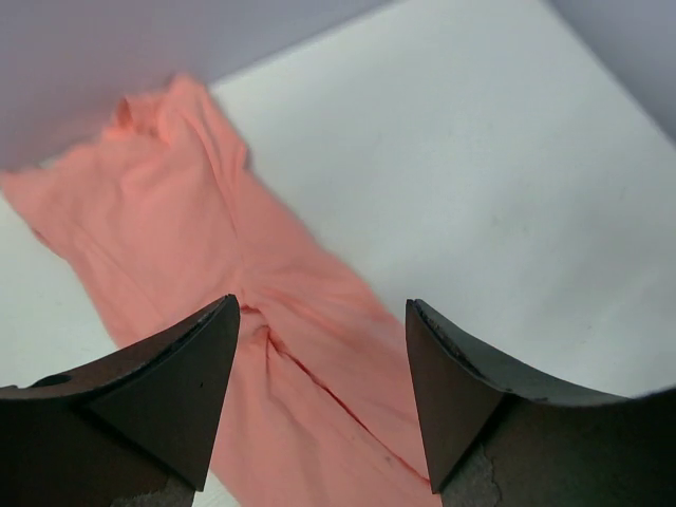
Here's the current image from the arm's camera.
Q1. how far away is the surface at (568, 261) from the camera in this shot
[centimeters] Digits only.
A1. 43.5

Q2. Using depth, how far is the surface at (563, 286) from the surface at (138, 183)? [centimeters] Digits only.
A2. 43.2

Q3. How far away from the viewer does the surface at (138, 183) sit? [centimeters] Digits only.
A3. 37.8

Q4. Looking at this photo, what's the depth of the surface at (399, 67)? [centimeters] Digits only.
A4. 46.1

